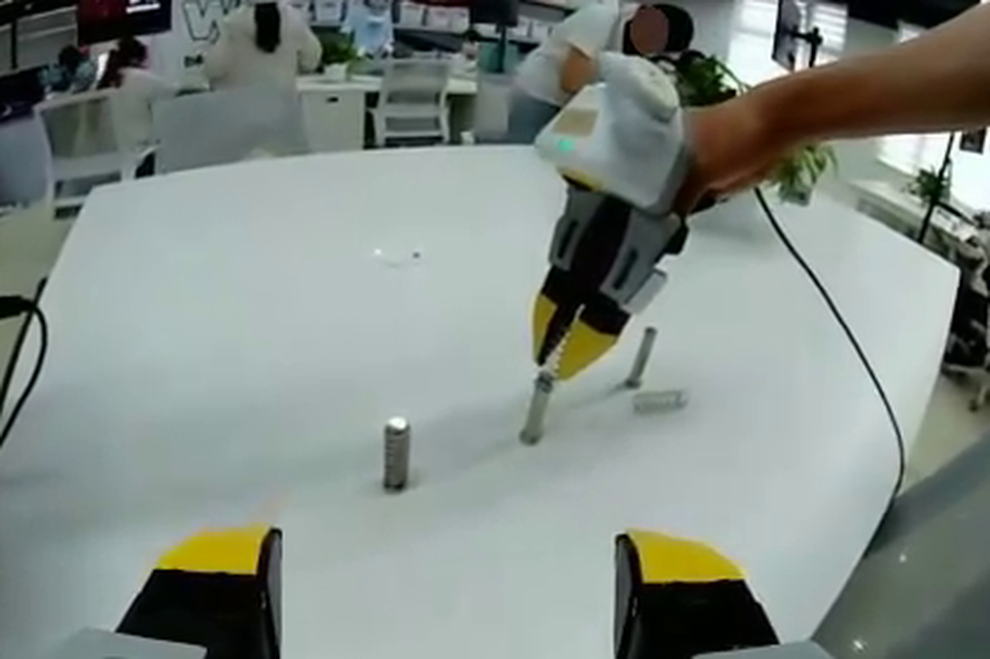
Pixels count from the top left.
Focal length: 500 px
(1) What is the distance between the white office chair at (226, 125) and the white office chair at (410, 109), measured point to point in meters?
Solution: 2.041
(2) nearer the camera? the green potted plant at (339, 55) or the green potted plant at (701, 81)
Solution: green potted plant at (701, 81)
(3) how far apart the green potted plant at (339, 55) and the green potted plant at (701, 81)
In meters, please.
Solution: 3.204
